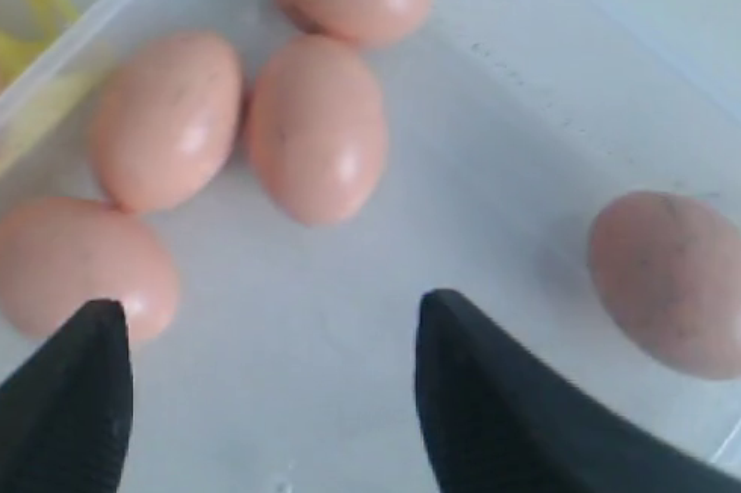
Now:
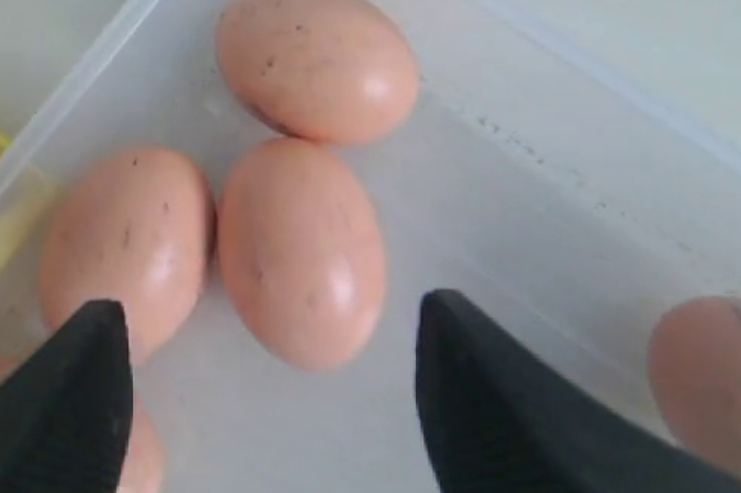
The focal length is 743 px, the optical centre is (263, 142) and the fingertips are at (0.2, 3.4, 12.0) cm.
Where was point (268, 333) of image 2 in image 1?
[282, 191]
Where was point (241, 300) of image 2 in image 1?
[262, 164]
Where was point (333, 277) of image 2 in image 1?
[344, 146]
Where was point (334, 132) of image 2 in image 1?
[360, 31]
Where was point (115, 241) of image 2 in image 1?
[166, 100]
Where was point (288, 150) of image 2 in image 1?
[317, 44]
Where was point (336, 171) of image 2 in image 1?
[356, 64]
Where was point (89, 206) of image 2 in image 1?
[145, 72]
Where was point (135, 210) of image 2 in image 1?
[185, 77]
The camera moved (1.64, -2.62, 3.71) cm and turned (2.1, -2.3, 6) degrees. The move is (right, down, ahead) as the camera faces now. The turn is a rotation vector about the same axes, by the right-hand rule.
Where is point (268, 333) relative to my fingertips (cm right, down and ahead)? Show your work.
In image 1: (282, 191)
Lens distortion: small
Corrected for the turn = (282, 191) rotated by (-2.1, 2.3, -6) degrees = (318, 215)
Disparity in y = 215 - 333 = -118 px
Pixels from centre = 215 - 142 = 73 px
Depth = (focal length × move down - pixels from centre × move ahead) / disparity = (743 × (-2.62) - 73 × 3.71) / (-118) = (-1946.66 - 270.83) / (-118) = -2217.49 / (-118) = 18.8 cm
Right of the camera = (x - centre x) × depth / focal length = (268 - 263) × 18.8 / 743 = 0.1 cm
Down from the camera = (y - centre y) × depth / focal length = (333 - 142) × 18.8 / 743 = 4.8 cm
Offset = (right, down, depth) - fingertips = (0.1, 4.8, 18.8) - (0.2, 3.4, 12.0) = (-0.1, 1.4, 6.8) cm
Between the fingers? no
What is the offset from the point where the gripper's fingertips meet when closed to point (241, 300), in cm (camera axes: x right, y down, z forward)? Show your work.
In image 1: (262, 164)
Lens distortion: small
Corrected for the turn = (262, 164) rotated by (-2.1, 2.3, -6) degrees = (296, 190)
Disparity in y = 190 - 300 = -110 px
Pixels from centre = 190 - 142 = 48 px
Depth = (focal length × move down - pixels from centre × move ahead) / disparity = (743 × (-2.62) - 48 × 3.71) / (-110) = (-1946.66 - 178.08) / (-110) = -2124.74 / (-110) = 19.3 cm
Right of the camera = (x - centre x) × depth / focal length = (241 - 263) × 19.3 / 743 = -0.6 cm
Down from the camera = (y - centre y) × depth / focal length = (300 - 142) × 19.3 / 743 = 4.1 cm
Offset = (right, down, depth) - fingertips = (-0.6, 4.1, 19.3) - (0.2, 3.4, 12.0) = (-0.8, 0.7, 7.3) cm
Between the fingers? no
